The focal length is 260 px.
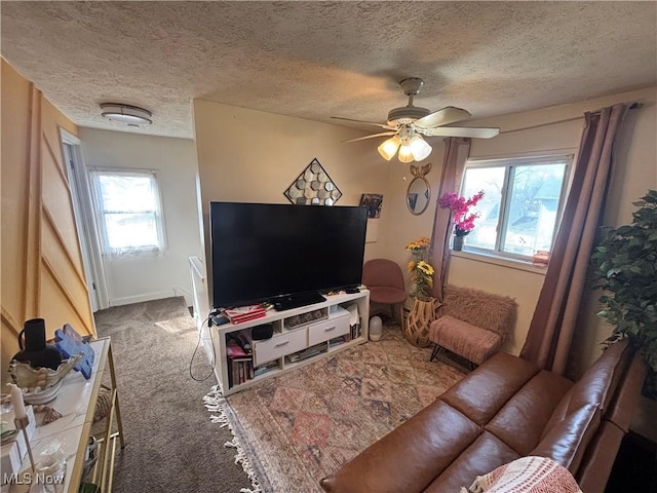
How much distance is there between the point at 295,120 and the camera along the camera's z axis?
2553 millimetres

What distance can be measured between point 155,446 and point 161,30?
2326mm

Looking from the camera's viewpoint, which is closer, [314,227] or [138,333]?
[314,227]

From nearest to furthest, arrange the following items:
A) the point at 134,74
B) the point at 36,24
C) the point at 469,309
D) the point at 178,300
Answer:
the point at 36,24, the point at 134,74, the point at 469,309, the point at 178,300

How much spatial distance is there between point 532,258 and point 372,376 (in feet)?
5.88

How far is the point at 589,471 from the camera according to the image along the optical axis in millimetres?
797

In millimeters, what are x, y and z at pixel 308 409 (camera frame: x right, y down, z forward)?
(-154, 1250, 2016)

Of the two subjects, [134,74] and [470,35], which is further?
[134,74]

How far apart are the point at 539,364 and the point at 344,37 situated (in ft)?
8.68

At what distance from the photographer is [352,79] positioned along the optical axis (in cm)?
166

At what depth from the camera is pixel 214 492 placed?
144 cm

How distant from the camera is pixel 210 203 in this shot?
6.45ft

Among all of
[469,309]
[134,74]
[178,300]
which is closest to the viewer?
[134,74]

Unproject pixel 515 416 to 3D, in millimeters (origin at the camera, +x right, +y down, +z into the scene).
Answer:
(1068, 968, 1496)

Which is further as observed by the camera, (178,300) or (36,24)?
(178,300)

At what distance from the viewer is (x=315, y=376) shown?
2.39 meters

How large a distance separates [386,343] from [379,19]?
9.17 feet

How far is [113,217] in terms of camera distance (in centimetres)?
348

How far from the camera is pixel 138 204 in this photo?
3.62m

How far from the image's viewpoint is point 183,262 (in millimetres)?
4055

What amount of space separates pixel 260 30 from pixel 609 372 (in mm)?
2277

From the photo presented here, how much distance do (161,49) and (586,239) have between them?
9.55 ft

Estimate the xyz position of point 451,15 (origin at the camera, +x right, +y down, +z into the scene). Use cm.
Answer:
(49, -91, 104)
